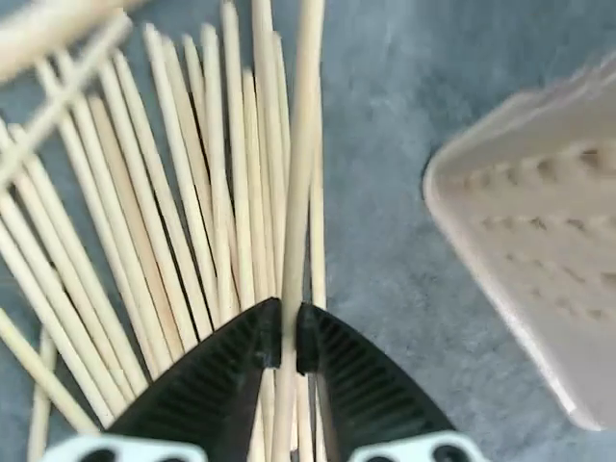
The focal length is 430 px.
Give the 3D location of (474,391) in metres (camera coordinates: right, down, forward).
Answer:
(0.067, 0.069, 0.189)

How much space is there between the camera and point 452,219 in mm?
179

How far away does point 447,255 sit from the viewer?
0.618 ft

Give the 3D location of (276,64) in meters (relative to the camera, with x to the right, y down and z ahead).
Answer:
(-0.018, -0.068, 0.178)

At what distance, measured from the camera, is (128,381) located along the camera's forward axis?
17.0 cm

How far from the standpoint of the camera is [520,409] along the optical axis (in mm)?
192

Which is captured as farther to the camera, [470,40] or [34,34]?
[470,40]

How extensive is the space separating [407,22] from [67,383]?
0.660 ft

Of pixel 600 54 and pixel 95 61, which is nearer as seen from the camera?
pixel 95 61

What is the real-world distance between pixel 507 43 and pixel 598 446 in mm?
185

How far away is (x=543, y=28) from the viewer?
192 millimetres

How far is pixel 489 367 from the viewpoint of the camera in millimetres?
190

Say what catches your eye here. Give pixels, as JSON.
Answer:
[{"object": "single chopstick", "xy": [300, 172]}]

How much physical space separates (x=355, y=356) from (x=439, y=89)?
13.1cm

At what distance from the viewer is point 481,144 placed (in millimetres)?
151

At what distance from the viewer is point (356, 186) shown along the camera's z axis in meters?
0.18

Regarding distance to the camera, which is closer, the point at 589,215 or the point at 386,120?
the point at 589,215
